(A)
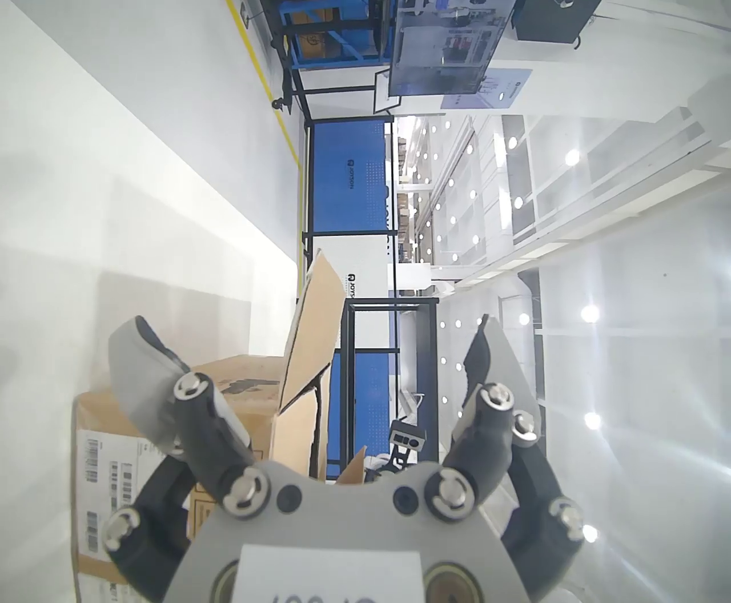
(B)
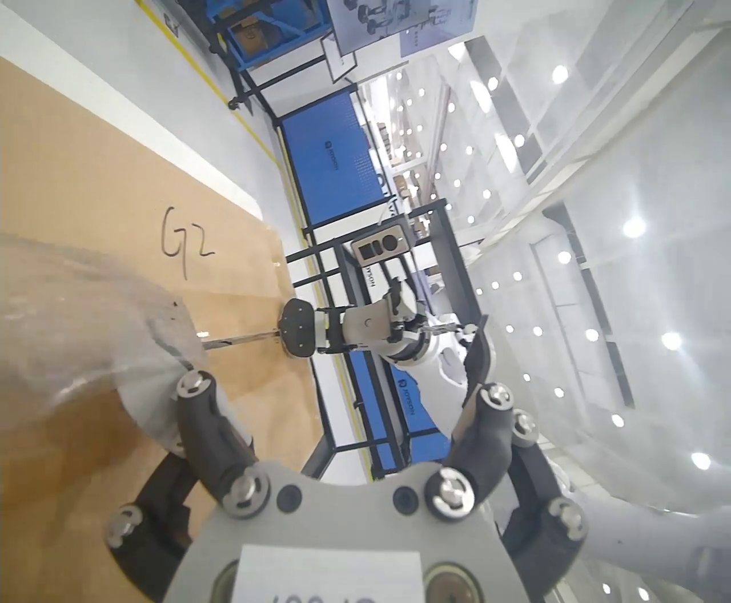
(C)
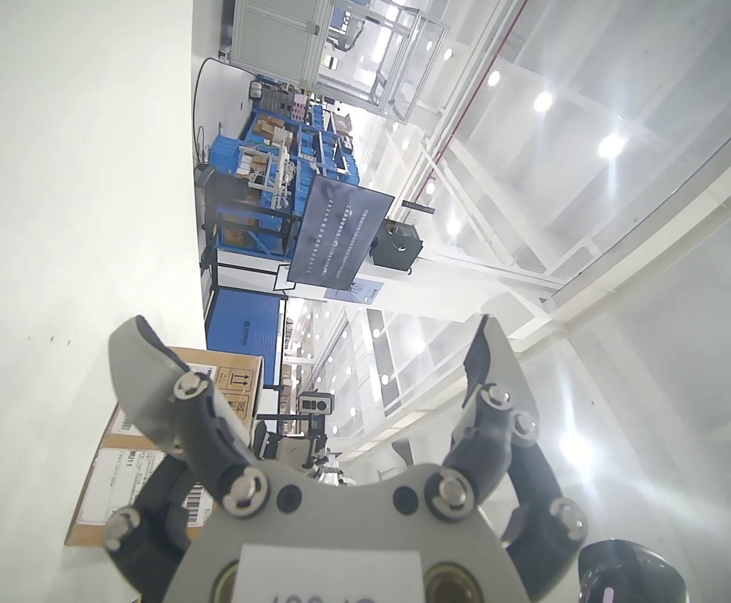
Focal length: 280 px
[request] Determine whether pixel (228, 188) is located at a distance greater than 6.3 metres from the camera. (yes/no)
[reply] no
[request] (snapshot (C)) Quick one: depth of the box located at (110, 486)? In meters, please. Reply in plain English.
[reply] Looks like 0.25 metres.
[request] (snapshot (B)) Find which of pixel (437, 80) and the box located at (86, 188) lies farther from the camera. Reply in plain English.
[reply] It would be pixel (437, 80).
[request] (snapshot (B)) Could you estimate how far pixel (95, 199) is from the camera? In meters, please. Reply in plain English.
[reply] Looks like 0.11 metres.
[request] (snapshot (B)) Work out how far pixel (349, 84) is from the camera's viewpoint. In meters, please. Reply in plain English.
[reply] Its depth is about 3.08 metres.
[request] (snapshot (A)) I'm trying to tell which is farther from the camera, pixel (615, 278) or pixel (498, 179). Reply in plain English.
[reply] That's pixel (498, 179).
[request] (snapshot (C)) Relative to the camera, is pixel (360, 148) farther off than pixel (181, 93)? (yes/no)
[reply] yes
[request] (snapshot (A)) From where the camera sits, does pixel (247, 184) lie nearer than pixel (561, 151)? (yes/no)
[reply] yes
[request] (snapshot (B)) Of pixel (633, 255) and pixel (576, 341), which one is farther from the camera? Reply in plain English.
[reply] Pixel (576, 341) sits farther back.
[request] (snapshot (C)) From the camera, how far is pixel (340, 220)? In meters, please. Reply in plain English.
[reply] Depth: 2.72 metres.
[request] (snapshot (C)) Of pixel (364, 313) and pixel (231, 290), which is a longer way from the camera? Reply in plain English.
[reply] My answer is pixel (364, 313).
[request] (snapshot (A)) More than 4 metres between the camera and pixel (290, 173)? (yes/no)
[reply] no
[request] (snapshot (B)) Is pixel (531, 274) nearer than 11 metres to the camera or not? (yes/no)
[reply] yes
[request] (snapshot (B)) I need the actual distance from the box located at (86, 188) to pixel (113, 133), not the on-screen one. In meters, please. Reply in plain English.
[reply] Approximately 0.04 metres.
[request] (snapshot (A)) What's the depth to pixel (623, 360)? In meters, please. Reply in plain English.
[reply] 3.29 metres.
